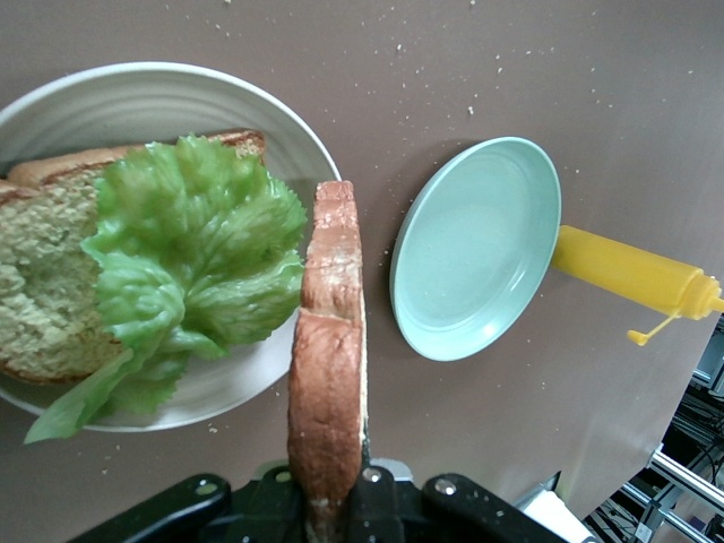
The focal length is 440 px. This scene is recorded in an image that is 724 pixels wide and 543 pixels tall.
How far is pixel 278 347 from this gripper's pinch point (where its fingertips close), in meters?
0.146

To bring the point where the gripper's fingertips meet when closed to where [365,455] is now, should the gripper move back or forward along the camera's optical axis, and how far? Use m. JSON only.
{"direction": "back", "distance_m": 0.039}

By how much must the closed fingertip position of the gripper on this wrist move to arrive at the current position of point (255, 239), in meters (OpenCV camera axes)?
(-0.046, -0.081, 0.058)

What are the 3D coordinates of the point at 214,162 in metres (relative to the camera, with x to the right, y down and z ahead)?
(-0.072, -0.054, 0.207)

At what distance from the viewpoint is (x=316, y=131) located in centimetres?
26.9

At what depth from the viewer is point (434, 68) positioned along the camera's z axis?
301 mm

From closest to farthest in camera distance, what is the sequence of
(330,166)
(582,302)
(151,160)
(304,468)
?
(304,468) → (151,160) → (330,166) → (582,302)

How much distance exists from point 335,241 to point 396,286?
19.6 cm

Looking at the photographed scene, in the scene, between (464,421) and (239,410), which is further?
(464,421)

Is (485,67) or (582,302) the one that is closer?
(485,67)

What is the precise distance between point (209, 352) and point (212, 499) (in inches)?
4.94

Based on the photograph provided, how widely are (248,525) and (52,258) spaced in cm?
15.4

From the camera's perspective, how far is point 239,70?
9.08 inches

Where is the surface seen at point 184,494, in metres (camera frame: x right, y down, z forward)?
(-0.045, 0.054, 0.108)

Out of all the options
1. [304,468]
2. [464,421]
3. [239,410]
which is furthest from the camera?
[464,421]

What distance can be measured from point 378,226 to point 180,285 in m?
0.158

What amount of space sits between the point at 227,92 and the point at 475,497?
0.682 ft

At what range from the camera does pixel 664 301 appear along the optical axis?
372 millimetres

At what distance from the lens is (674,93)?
507mm

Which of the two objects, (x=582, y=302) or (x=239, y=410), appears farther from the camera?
(x=582, y=302)

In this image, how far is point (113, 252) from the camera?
186 mm

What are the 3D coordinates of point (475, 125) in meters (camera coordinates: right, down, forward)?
(0.086, -0.119, 0.344)

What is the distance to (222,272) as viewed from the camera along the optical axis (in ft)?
0.720

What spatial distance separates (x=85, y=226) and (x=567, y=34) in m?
0.386

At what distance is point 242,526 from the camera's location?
9.0cm

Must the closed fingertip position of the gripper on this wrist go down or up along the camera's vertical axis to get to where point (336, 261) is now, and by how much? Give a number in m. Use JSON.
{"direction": "up", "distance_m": 0.066}

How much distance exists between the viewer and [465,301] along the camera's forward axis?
41.6cm
